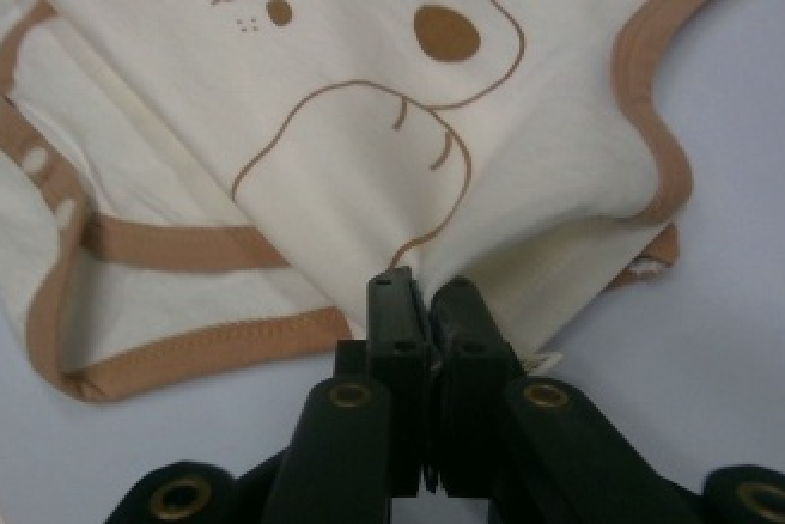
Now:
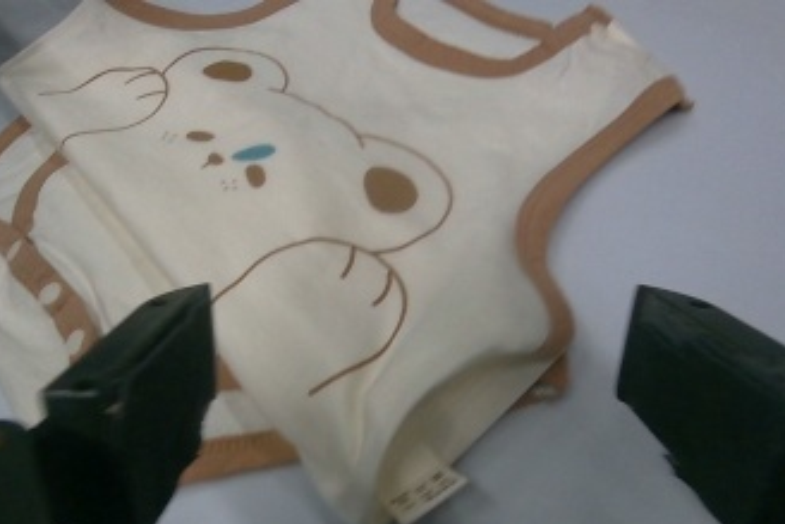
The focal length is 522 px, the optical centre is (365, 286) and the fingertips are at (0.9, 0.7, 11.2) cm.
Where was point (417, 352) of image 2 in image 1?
[491, 217]
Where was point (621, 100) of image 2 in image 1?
out of view
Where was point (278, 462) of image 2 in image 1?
[310, 351]
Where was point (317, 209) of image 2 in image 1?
[358, 48]
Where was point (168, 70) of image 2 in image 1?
out of view
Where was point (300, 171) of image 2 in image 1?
[334, 5]
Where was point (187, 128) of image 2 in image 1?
out of view
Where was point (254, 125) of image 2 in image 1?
out of view
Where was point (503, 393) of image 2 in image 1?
[600, 267]
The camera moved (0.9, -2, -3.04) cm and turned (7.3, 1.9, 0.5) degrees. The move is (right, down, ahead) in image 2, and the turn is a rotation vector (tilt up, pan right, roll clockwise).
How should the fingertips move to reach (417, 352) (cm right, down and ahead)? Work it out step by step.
Same point in image 1: (491, 217)
Lens distortion: small
Without the rotation = (491, 217) rotated by (-7.3, -1.9, -0.5) degrees = (471, 283)
Shift in y = 283 − 352 = -69 px
Pixels from centre = 283 − 286 = -3 px
Depth = (focal length × move down − pixels from centre × move ahead) ÷ shift = (522 × (-2) − (-3) × (-3.04)) ÷ (-69) = (-1044 − 9.12) ÷ (-69) = -1053.12 ÷ (-69) = 15.3 cm
Right of the camera = (x − centre x) × depth ÷ focal length = (417 − 365) × 15.3 ÷ 522 = 1.5 cm
Down from the camera = (y − centre y) × depth ÷ focal length = (352 − 286) × 15.3 ÷ 522 = 1.9 cm
From the fingertips = (right, down, depth) − fingertips = (1.5, 1.9, 15.3) − (0.9, 0.7, 11.2) = (0.6, 1.2, 4.1) cm
Between the fingers? no
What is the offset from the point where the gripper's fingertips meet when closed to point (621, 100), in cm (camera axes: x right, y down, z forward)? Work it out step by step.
Same point in image 1: out of view, so can't triangulate
Depth by eye ≈ 21.4 cm
Right of the camera = (x − centre x) × depth ÷ focal length = (621 − 365) × 21.4 ÷ 522 = 10.5 cm
Down from the camera = (y − centre y) × depth ÷ focal length = (100 − 286) × 21.4 ÷ 522 = -7.6 cm
From the fingertips = (right, down, depth) − fingertips = (10.5, -7.6, 21.4) − (0.9, 0.7, 11.2) = (9.6, -8.3, 10.2) cm
Between the fingers? no
